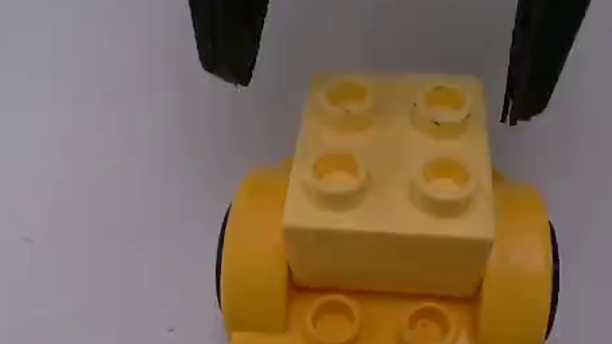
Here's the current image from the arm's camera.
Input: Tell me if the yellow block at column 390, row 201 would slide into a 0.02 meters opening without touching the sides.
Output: nope
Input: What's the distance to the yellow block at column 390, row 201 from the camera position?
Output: Close to 8 centimeters.
